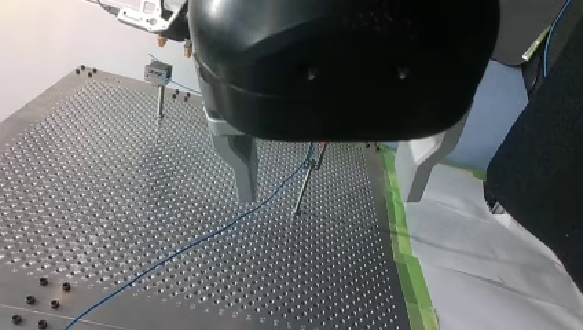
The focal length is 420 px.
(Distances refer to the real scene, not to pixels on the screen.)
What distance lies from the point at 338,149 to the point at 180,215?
49.1 centimetres

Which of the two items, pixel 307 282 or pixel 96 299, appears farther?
pixel 307 282

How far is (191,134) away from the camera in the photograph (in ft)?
3.125

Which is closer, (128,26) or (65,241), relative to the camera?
(65,241)

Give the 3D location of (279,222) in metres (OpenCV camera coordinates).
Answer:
(-0.031, 0.083, 0.783)

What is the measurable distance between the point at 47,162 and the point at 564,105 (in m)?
1.066

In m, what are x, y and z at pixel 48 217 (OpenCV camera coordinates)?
(-0.382, 0.062, 0.647)

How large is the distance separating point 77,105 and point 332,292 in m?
0.688

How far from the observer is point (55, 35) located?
1.489m

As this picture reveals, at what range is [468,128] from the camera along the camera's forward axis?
52.81 inches

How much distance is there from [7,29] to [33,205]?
1.179 m

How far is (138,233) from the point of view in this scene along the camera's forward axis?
2.193 feet

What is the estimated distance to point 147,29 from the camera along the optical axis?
2.622ft

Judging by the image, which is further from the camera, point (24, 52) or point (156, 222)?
point (24, 52)

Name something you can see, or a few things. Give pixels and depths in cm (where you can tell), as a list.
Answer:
- thin post (304, 184): 78.4 cm
- perforated table (83, 179): 73.7 cm
- clip (157, 74): 89.0 cm
- blue cable (200, 241)

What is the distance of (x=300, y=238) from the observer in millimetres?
760

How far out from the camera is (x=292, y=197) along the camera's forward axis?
85.7cm

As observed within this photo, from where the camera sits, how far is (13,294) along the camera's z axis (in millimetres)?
530
